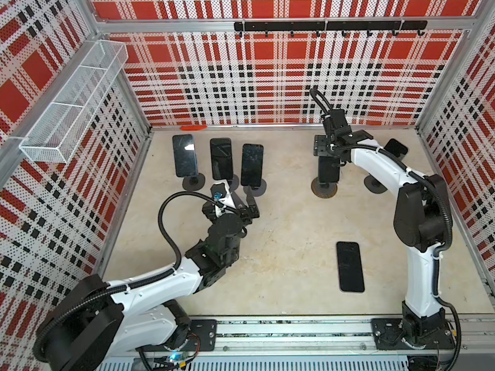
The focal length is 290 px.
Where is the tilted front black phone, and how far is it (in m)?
(350, 274), 0.843 m
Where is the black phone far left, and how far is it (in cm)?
(181, 142), 99.4 cm
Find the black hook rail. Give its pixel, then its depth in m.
(394, 26), 0.894 m
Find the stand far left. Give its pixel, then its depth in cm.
(194, 183), 104.1 cm
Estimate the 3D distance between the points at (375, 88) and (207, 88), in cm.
66.6
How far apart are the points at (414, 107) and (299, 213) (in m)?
0.672
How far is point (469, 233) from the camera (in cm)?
97.7
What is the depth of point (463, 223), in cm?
100.4
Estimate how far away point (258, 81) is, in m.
1.117
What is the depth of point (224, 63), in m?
1.049
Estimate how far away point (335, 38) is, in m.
0.977
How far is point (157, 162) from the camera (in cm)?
114.0
